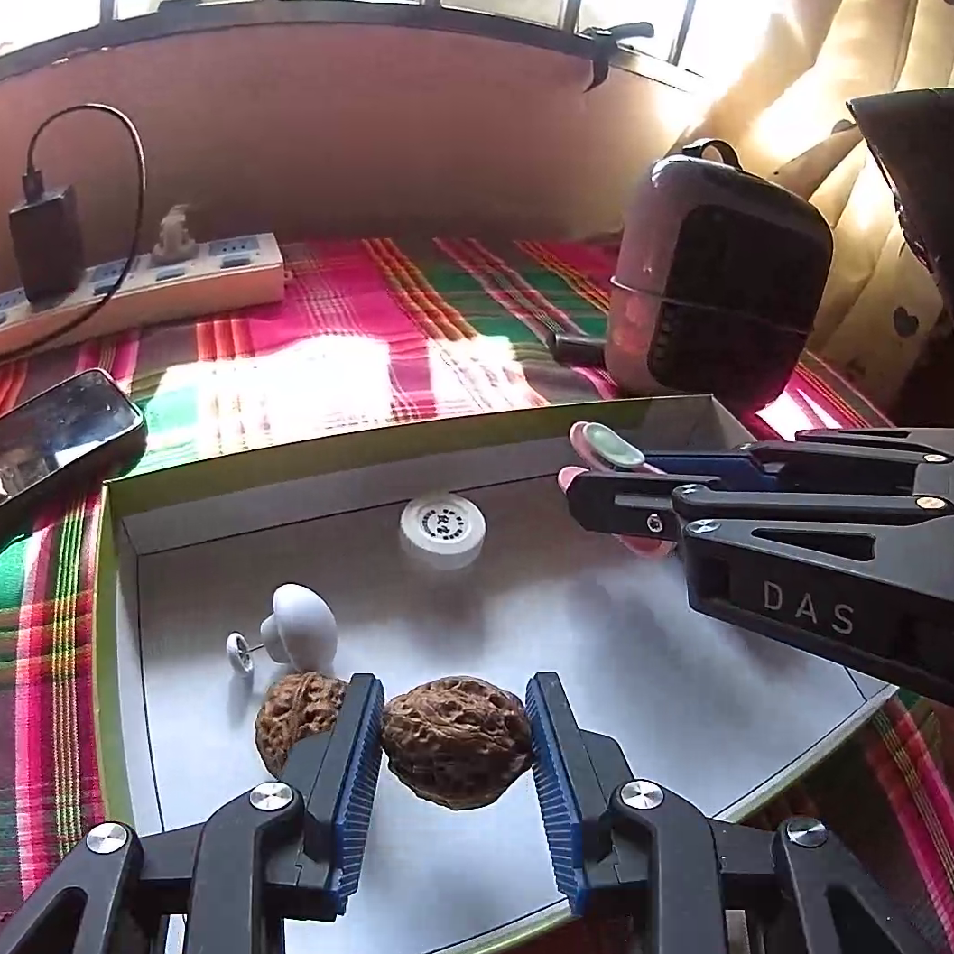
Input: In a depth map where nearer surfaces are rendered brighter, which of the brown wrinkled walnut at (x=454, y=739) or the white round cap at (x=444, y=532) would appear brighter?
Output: the brown wrinkled walnut
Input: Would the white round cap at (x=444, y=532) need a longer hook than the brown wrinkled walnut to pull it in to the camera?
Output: yes
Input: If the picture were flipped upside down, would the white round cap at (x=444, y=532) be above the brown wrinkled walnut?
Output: no
